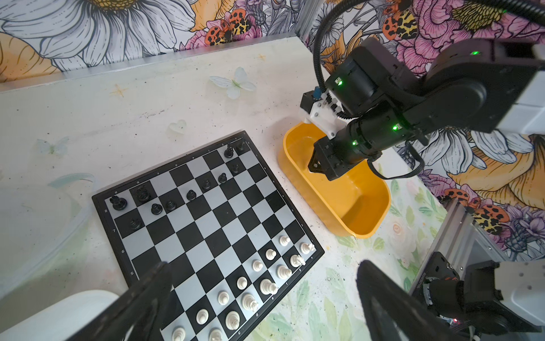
1. Would pushing the square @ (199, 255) toward the gripper mean moving it rightward in the camera's view?
a. no
b. yes
b. yes
2. Camera's-eye view: which sideways move, left or right, would carry the gripper clear of the square?
a. left
b. right
b. right
